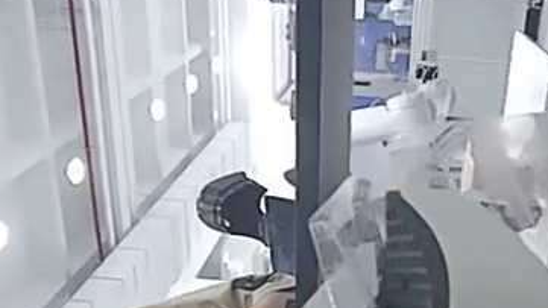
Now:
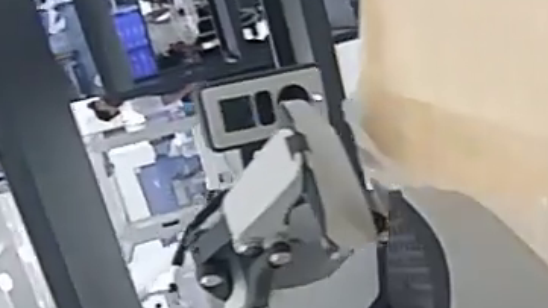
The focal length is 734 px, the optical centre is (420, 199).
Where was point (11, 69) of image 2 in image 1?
out of view
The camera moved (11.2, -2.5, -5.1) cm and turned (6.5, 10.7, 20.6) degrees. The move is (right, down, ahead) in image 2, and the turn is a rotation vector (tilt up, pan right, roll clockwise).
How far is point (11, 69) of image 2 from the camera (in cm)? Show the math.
In image 1: out of view, so can't triangulate
Depth by eye: about 71.7 cm
